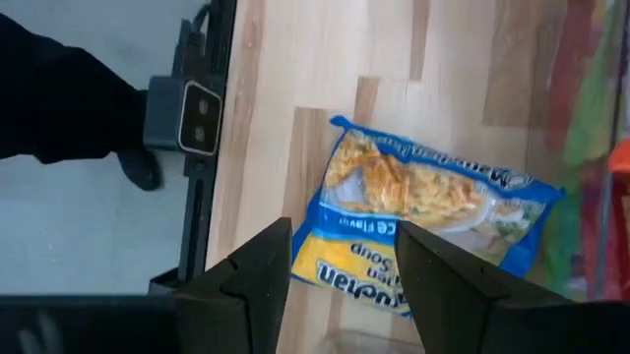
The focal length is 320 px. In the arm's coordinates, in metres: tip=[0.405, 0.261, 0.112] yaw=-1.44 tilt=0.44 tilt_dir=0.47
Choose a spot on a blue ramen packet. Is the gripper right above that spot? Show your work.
Blue ramen packet: at (395, 181)
Spot straight below the gripper: (355, 215)
Error right in the picture ≈ 0.024 m
Error up in the picture ≈ 0.021 m
Picture right, in the arm's axes = (cos(yaw), sin(yaw)) = (cos(-1.44), sin(-1.44)) = (0.130, -0.991)
Picture up, in the arm's axes = (-sin(yaw), cos(yaw)) = (0.991, 0.130)
Move = error right · picture right + error up · picture up = 0.024 · (0.130, -0.991) + 0.021 · (0.991, 0.130) = (0.024, -0.021) m
Goal = tip + move = (0.405, 0.261) + (0.024, -0.021) = (0.429, 0.240) m
Length of the move = √(0.024² + (-0.021)²) = 0.032 m
Lined up (within 0.02 m)? 0.032 ≥ 0.02, so no
